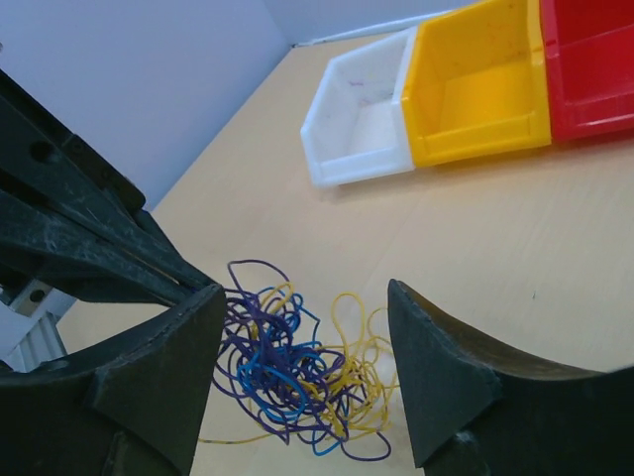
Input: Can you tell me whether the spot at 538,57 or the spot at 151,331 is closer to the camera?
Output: The spot at 151,331
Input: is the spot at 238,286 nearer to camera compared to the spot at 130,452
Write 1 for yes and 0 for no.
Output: 0
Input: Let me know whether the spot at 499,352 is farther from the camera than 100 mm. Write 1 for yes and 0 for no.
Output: 0
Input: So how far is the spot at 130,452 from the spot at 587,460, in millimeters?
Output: 76 mm
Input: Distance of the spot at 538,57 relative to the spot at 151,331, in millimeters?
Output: 353 mm
